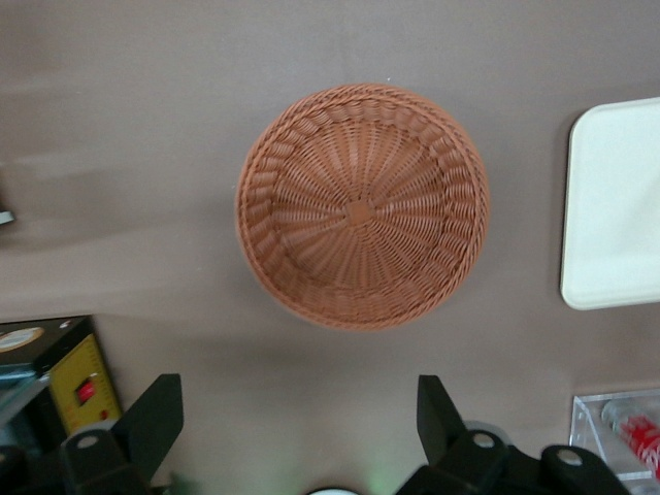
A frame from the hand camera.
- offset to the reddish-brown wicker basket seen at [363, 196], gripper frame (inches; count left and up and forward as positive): [-2.1, 2.6, 13.8]
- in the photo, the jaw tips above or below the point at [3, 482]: above
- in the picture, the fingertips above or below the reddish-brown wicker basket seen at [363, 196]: below
